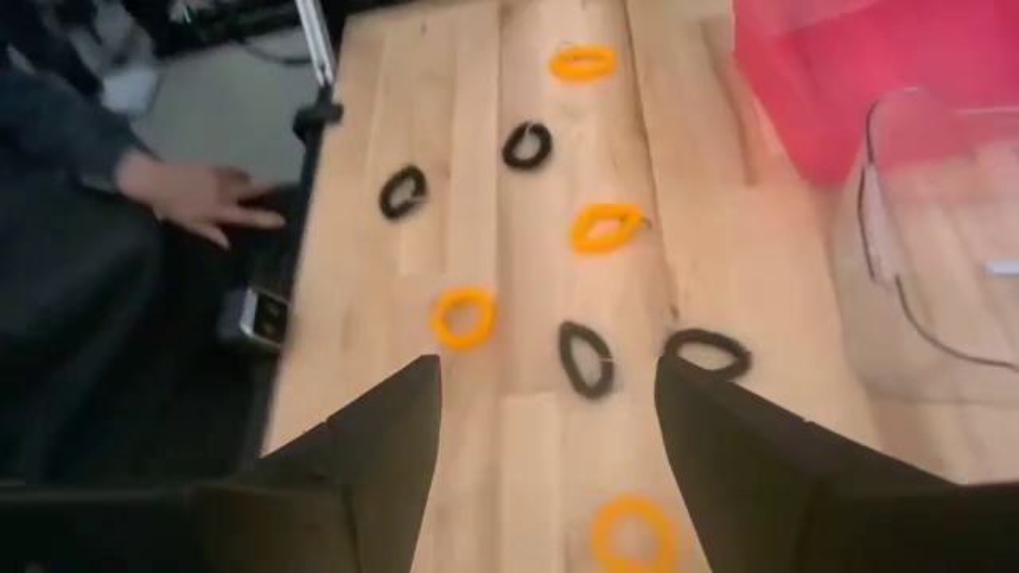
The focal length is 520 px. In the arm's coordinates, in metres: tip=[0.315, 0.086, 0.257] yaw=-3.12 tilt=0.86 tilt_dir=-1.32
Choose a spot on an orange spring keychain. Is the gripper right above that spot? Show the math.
Orange spring keychain: at (628, 503)
Where the gripper would land: (623, 494)
Gap right in the image: about 0.002 m
Gap up in the image: about -0.006 m
Image right, in the arm's axes = (cos(yaw), sin(yaw)) = (cos(-3.12), sin(-3.12)) = (-1.000, -0.022)
Image up, in the arm's axes = (-sin(yaw), cos(yaw)) = (0.022, -1.000)
Move = gap right * image right + gap up * image up = 0.002 * (-1.000, -0.022) + (-0.006) * (0.022, -1.000) = (-0.002, 0.006) m
Goal = tip + move = (0.315, 0.086) + (-0.002, 0.006) = (0.313, 0.092) m
Length of the move = sqrt((-0.002)^2 + 0.006^2) = 0.006 m
Lined up (within 0.02 m)? 0.006 < 0.02, so yes
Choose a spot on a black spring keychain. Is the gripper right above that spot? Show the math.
Black spring keychain: at (526, 164)
Where the gripper would land: (623, 494)
Gap right in the image: about -0.060 m
Gap up in the image: about 0.283 m
Image right, in the arm's axes = (cos(yaw), sin(yaw)) = (cos(-3.12), sin(-3.12)) = (-1.000, -0.022)
Image up, in the arm's axes = (-sin(yaw), cos(yaw)) = (0.022, -1.000)
Move = gap right * image right + gap up * image up = -0.060 * (-1.000, -0.022) + 0.283 * (0.022, -1.000) = (0.066, -0.282) m
Goal = tip + move = (0.315, 0.086) + (0.066, -0.282) = (0.381, -0.196) m
Length of the move = sqrt(0.066^2 + (-0.282)^2) = 0.290 m
Lined up (within 0.02 m)? 0.290 >= 0.02, so no
